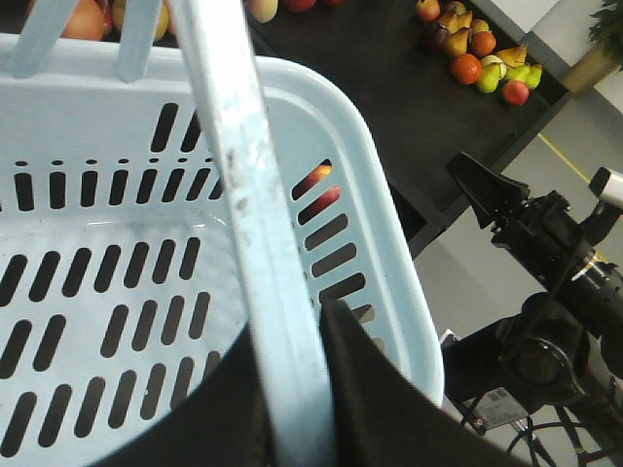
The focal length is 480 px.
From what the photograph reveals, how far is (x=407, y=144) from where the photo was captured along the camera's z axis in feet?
3.038

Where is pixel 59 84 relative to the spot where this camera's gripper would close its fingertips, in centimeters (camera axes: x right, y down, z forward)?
(-10.3, -8.5, 8.5)

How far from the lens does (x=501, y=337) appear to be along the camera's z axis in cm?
47.2

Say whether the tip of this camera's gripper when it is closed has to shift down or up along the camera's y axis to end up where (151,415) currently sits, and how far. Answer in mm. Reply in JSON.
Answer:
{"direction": "down", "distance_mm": 90}

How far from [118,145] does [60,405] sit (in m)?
0.149

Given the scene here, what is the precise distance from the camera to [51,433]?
0.865 feet

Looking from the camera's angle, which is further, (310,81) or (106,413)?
(106,413)

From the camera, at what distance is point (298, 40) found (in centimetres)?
94.5

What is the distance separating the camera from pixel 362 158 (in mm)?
247

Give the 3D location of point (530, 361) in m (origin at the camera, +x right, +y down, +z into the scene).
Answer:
(0.212, 0.137, 0.450)

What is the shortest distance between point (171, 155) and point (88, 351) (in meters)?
0.127

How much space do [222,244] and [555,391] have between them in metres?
0.340

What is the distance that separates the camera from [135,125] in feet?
0.800

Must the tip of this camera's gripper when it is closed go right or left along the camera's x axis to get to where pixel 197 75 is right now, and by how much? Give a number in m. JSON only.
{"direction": "left", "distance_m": 0.020}

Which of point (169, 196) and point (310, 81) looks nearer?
point (310, 81)

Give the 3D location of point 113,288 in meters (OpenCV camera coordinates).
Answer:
(-0.120, 0.048, 0.307)

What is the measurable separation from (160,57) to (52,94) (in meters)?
0.049

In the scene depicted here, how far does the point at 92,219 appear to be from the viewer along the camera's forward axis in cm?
31.2

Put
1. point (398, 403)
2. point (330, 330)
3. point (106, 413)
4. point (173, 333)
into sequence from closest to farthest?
point (398, 403), point (330, 330), point (106, 413), point (173, 333)

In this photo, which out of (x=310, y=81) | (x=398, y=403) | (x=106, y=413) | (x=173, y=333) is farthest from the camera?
(x=173, y=333)

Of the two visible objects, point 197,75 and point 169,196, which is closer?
point 197,75

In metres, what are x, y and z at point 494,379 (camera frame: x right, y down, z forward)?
(0.192, 0.165, 0.482)

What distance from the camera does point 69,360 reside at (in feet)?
0.924

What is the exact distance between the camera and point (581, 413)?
0.464 metres

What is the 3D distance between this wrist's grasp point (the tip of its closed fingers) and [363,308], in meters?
0.150

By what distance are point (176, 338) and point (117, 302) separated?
4.4 centimetres

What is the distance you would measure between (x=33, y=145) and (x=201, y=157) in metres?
0.092
